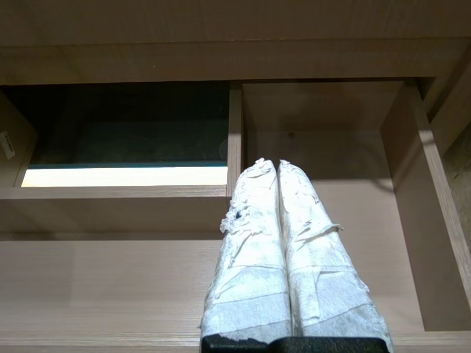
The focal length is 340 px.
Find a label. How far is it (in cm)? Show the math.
Pixel: (5, 142)
Opposite edges: (1, 132), (12, 157)
Size in pixels = √((12 − 1)² + (157 − 132)²) = 27 px
True size ≈ 4.5 cm
Distance = focal length × true size / size in pixels = 340 × 4.5 / 27 = 56.7 cm
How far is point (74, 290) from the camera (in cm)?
51.1
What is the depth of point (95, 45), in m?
0.422
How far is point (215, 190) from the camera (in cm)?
44.9
